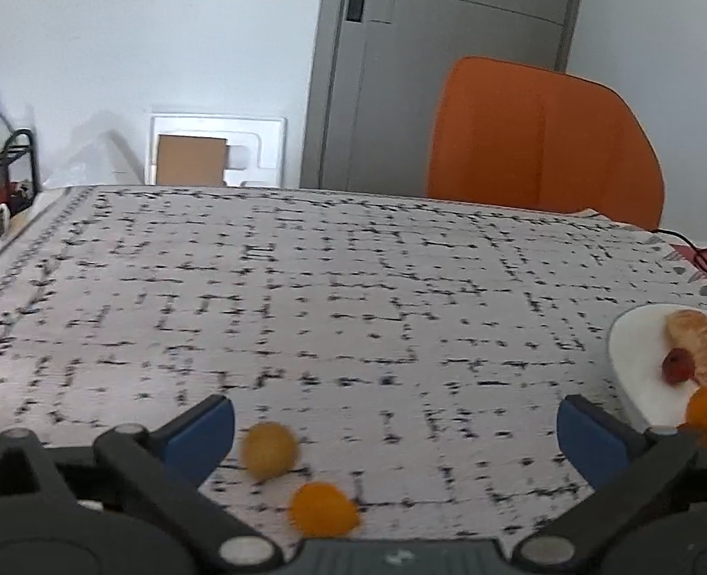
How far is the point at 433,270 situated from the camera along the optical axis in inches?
16.26

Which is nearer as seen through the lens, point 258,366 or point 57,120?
point 258,366

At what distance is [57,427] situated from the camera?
0.736 ft

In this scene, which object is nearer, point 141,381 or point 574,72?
point 141,381

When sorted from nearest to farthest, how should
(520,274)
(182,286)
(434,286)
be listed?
1. (182,286)
2. (434,286)
3. (520,274)

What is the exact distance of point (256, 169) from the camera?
1.704m

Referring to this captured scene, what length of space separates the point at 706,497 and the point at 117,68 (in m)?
1.839

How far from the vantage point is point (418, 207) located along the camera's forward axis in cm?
53.7

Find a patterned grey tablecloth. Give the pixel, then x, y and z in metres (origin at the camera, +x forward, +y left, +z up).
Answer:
[335,301], at (0.353, 0.012, -0.009)

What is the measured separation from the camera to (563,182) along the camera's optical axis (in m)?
0.836

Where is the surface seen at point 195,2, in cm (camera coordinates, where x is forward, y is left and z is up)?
(142.1, 52.7, 90.8)

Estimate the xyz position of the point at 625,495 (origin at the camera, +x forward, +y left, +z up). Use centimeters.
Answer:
(6.8, -4.2, -3.3)

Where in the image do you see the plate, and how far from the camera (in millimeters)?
[636,349], 301 millimeters

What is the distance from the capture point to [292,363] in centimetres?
29.0

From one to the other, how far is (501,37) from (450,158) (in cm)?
114.3

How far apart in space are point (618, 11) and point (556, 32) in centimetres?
31.0

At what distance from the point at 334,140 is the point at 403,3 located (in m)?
0.522

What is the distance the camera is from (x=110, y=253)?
0.381 meters

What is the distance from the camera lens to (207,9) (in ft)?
4.721

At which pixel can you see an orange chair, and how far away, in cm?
(542, 149), 82.6 cm
